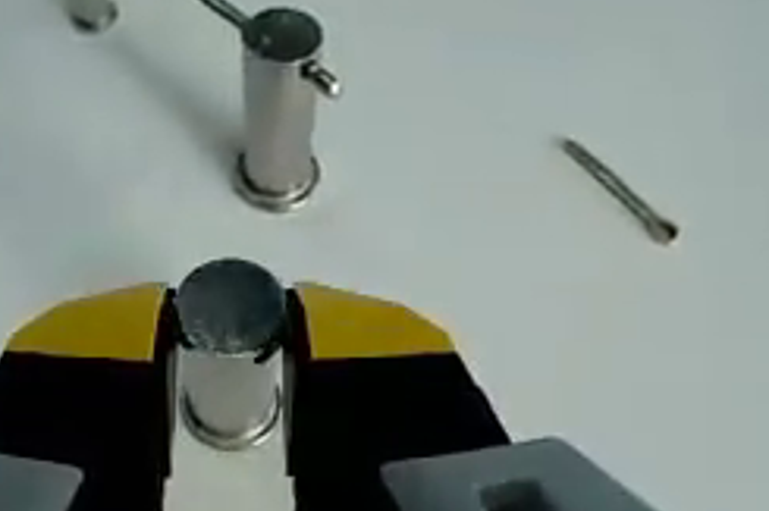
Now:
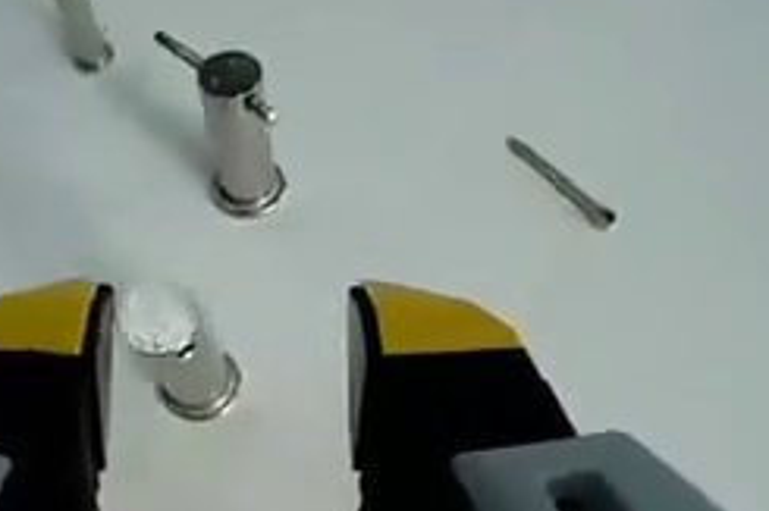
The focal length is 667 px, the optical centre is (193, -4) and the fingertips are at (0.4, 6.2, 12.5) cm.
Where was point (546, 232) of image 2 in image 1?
[602, 243]
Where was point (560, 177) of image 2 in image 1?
[617, 182]
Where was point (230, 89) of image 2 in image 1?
[284, 52]
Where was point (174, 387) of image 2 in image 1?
[204, 408]
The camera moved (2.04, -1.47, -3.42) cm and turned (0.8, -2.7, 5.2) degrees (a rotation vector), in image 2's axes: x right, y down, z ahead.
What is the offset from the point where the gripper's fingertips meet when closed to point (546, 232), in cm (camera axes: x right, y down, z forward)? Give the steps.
In image 1: (602, 243)
Lens distortion: too large to triangulate
Depth by eye ~ 19.9 cm
Right of the camera ~ 12.3 cm
Down from the camera ~ 8.2 cm
Offset = (right, down, depth) - fingertips = (12.3, 8.2, 19.9) - (0.4, 6.2, 12.5) = (11.9, 2.0, 7.4) cm
Between the fingers? no
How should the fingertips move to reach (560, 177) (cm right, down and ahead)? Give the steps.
In image 1: (617, 182)
Lens distortion: too large to triangulate
Depth by eye ~ 21.2 cm
Right of the camera ~ 13.5 cm
Down from the camera ~ 6.6 cm
Offset = (right, down, depth) - fingertips = (13.5, 6.6, 21.2) - (0.4, 6.2, 12.5) = (13.1, 0.4, 8.7) cm
Between the fingers? no
